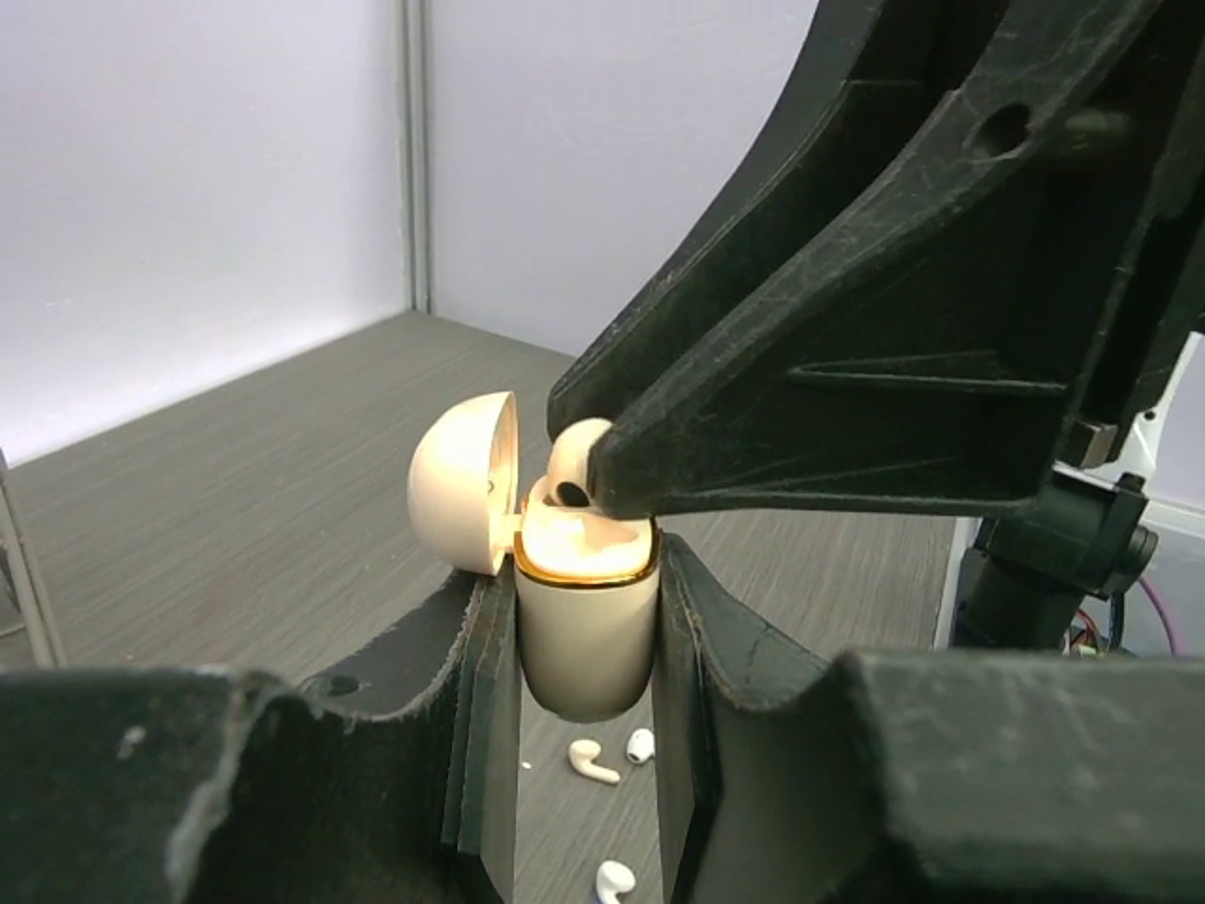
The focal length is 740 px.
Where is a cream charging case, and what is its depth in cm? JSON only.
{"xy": [588, 579], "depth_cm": 10.4}
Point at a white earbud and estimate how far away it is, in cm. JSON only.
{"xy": [584, 752], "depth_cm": 40.2}
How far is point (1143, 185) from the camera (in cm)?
10.6
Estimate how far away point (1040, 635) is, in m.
0.481
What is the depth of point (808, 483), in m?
0.128
